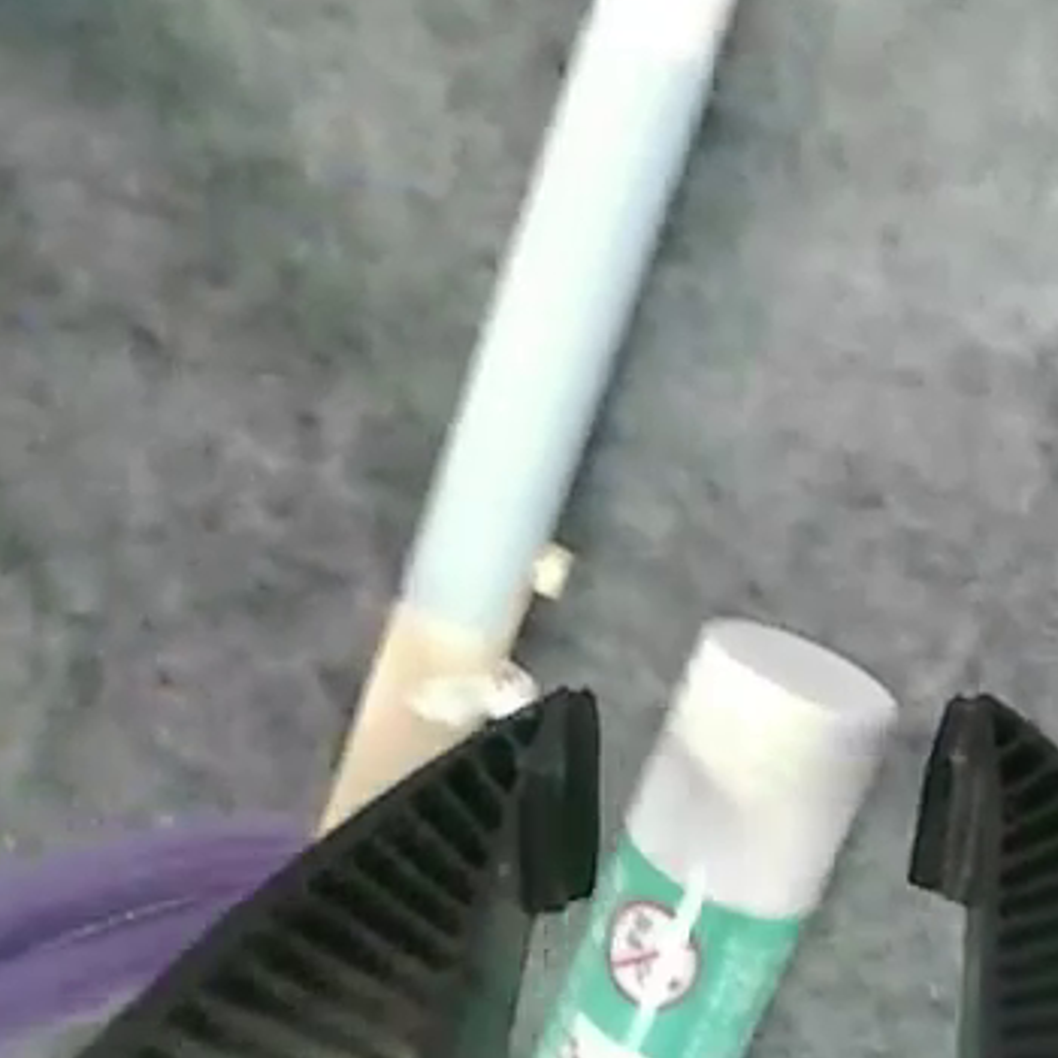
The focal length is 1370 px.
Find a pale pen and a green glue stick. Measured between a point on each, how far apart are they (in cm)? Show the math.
Pale pen: pixel (569, 303), depth ≈ 13.4 cm
Green glue stick: pixel (702, 908), depth ≈ 14.2 cm
Difference across the image ≈ 6.3 cm
Depth difference = 14.2 - 13.4 = 0.8 cm
Total distance = √(difference across the image² + depth difference²) = √(6.3² + 0.8²) = 6.4 cm
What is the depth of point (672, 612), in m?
0.149
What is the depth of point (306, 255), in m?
0.149
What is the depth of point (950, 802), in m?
0.117
